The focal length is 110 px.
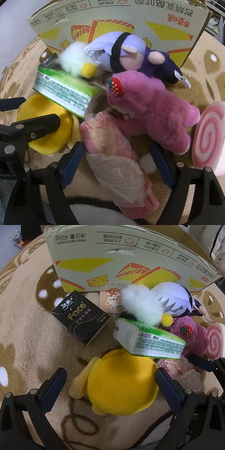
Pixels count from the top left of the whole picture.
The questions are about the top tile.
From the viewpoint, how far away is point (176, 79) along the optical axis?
91mm

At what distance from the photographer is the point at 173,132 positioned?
0.077 meters

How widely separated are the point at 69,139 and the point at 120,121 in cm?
6.3

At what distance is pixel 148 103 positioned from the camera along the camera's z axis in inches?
3.36

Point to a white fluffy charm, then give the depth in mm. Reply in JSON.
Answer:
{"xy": [76, 58], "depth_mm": 96}

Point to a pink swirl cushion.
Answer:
(216, 138)

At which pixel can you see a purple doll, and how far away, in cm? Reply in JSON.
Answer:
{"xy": [122, 50], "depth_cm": 7.6}

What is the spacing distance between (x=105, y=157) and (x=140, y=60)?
0.303 feet

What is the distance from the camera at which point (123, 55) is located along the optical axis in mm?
79

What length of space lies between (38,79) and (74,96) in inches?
1.90

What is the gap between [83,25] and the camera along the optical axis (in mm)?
97

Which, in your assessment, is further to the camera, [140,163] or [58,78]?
[140,163]

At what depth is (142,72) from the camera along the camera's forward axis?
92 millimetres

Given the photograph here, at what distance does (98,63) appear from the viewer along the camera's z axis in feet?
0.307

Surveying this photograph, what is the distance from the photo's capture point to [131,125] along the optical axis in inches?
3.91

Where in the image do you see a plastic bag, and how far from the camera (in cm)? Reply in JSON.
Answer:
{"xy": [110, 147], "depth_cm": 9.3}

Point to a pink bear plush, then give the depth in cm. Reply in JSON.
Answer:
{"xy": [145, 109], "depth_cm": 8.7}

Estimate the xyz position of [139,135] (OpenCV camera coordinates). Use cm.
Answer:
(3.0, 2.7, 11.6)

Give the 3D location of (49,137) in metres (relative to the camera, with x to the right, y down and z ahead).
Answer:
(-0.066, 0.025, 0.095)

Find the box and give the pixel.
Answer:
(117, 22)

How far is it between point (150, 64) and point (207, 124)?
9.2cm
